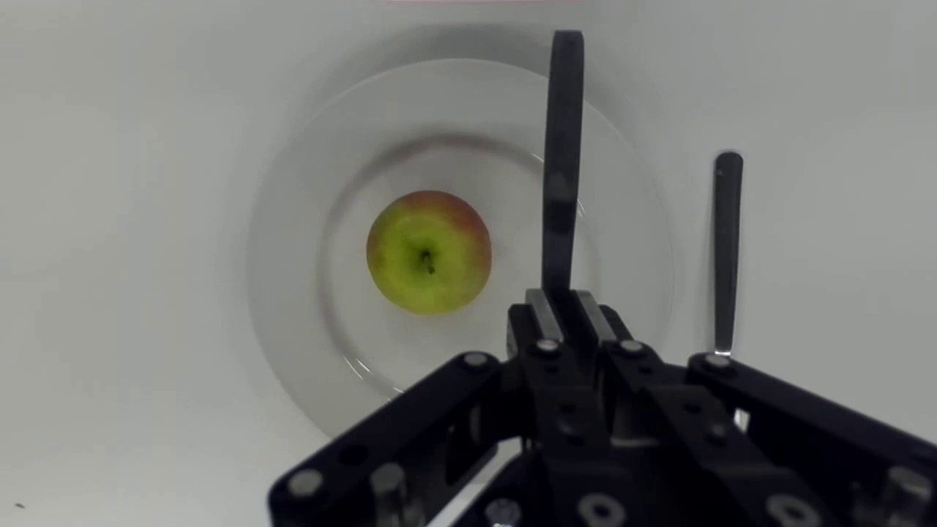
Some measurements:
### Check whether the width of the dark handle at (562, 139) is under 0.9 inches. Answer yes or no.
yes

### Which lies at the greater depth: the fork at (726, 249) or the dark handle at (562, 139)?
the fork

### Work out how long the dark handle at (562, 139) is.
8.4 centimetres

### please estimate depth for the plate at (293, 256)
31.1 centimetres

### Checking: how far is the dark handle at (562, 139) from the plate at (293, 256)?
20.5 centimetres

